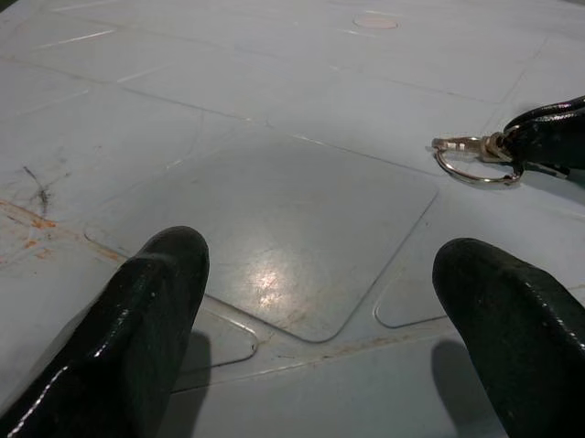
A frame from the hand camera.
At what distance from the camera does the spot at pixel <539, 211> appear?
It's about 16.3cm away.
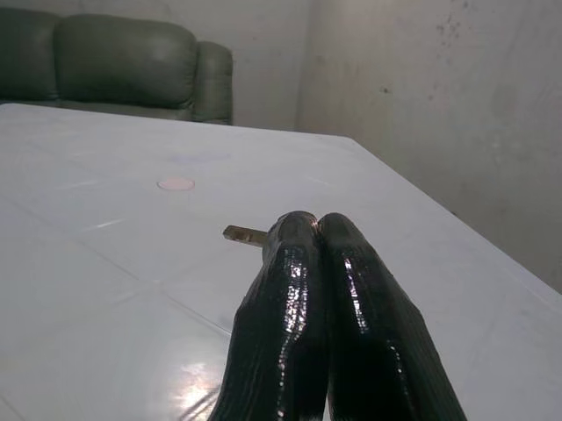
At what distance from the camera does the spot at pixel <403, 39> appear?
It's about 87.8cm away.
